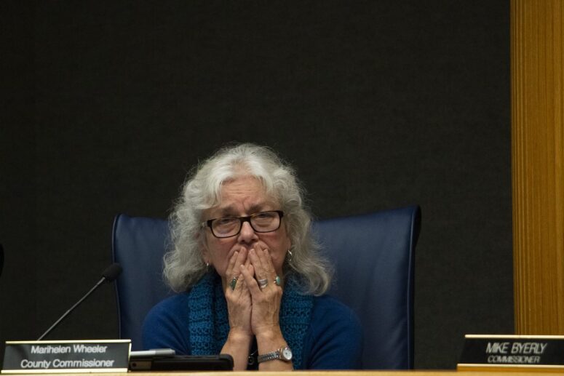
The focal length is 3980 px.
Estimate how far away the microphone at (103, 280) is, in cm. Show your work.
Edge pixels: (42, 339), (118, 263)
Real size parallel to the image plane ≈ 18.7 cm
Size in the image = sqrt((118 - 42)^2 + (339 - 263)^2) = 107 px
Depth = focal length * real size / size in the image = 3980 * 18.7 / 107 = 695.6 cm
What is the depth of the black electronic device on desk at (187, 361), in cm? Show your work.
Edge pixels: (128, 360), (232, 360)
Real size parallel to the image plane ≈ 16.9 cm
Size in the image = 232 - 128 = 104 px
Depth = focal length * real size / size in the image = 3980 * 16.9 / 104 = 646.8 cm
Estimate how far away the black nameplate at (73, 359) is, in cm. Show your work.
Edge pixels: (3, 357), (129, 356)
Real size parallel to the image plane ≈ 20.4 cm
Size in the image = sqrt((129 - 3)^2 + (357 - 356)^2) = 126 px
Depth = focal length * real size / size in the image = 3980 * 20.4 / 126 = 644.4 cm
